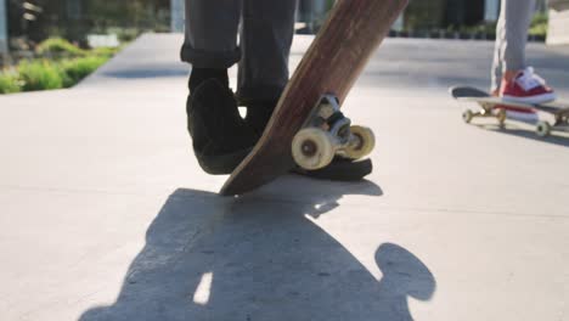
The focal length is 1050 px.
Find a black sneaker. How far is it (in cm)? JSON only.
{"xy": [218, 128], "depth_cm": 148.1}
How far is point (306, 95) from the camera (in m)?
1.39
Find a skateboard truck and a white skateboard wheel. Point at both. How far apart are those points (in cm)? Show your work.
Skateboard truck: at (330, 136), depth ≈ 135.0 cm
White skateboard wheel: at (313, 148), depth ≈ 135.5 cm
Gap in the image plane ≈ 2.7 cm
Depth gap = 135.5 − 135.0 = 0.5 cm
Total distance = √(gap in the image plane² + depth gap²) = √(2.7² + 0.5²) = 2.7 cm
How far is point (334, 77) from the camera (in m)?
1.40
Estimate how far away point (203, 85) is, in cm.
148.1
